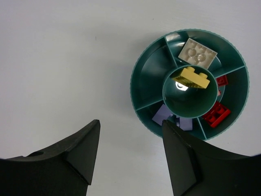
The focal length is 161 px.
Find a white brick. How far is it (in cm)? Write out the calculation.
Pixel: (198, 53)
Edges: (183, 47), (212, 62)
Apparent size = √((212 - 183)² + (62 - 47)²) = 33 px
Physical size ≈ 4.9 cm
Distance = focal length × physical size / apparent size = 161 × 4.9 / 33 = 23.9 cm
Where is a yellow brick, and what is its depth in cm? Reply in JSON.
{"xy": [191, 78], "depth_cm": 17.8}
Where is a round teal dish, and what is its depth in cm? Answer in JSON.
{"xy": [149, 79], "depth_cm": 28.3}
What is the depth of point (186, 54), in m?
0.244
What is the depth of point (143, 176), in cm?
34.5
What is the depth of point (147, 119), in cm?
24.8
